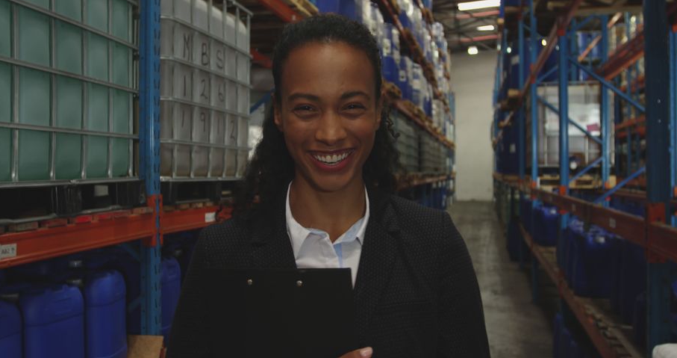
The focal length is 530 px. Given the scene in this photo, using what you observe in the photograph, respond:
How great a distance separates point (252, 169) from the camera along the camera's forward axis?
1.52 m

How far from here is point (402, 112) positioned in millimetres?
8273

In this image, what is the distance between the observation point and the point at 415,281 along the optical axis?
126 cm

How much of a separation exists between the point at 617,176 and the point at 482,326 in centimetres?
1157

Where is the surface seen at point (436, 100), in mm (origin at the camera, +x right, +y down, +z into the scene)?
(2555, -2054, 13846)

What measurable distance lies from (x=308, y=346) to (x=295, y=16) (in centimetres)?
326

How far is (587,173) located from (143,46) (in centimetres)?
770

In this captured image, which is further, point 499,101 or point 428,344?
point 499,101

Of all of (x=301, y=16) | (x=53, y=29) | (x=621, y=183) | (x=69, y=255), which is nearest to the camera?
(x=53, y=29)

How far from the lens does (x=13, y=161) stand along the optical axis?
5.27 ft

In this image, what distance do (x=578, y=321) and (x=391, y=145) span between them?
148 inches

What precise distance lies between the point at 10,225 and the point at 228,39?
161 cm

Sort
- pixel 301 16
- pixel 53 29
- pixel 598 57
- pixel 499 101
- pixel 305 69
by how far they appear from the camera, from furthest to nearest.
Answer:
pixel 499 101 > pixel 598 57 > pixel 301 16 > pixel 53 29 > pixel 305 69

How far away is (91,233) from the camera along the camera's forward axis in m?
2.02

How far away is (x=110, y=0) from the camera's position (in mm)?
2078

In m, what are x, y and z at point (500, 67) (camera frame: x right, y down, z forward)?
(4.39, -3.02, 14.36)

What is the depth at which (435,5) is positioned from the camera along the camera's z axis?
19.3m

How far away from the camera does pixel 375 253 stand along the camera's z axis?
1.26 meters

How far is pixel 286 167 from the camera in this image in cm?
154

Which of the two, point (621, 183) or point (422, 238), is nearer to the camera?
point (422, 238)

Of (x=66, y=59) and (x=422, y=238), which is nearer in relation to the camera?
(x=422, y=238)

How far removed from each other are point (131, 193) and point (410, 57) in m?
8.92

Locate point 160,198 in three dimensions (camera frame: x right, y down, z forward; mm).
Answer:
(-828, 90, 2439)
